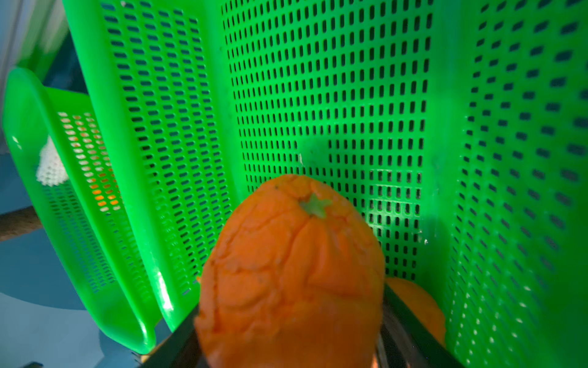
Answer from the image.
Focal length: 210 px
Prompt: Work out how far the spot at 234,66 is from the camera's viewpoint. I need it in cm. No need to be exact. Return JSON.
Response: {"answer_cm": 20}

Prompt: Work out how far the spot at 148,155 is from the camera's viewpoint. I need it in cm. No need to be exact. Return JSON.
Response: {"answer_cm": 17}

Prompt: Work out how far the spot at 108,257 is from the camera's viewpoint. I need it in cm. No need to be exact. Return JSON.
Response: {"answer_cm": 24}

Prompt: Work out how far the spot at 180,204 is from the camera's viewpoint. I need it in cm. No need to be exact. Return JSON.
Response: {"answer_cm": 19}

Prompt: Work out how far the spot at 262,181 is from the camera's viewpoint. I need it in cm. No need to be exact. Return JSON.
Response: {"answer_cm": 22}

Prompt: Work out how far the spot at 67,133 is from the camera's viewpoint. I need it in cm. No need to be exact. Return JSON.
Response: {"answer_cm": 23}

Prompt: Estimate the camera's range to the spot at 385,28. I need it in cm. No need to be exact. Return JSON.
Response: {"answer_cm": 13}

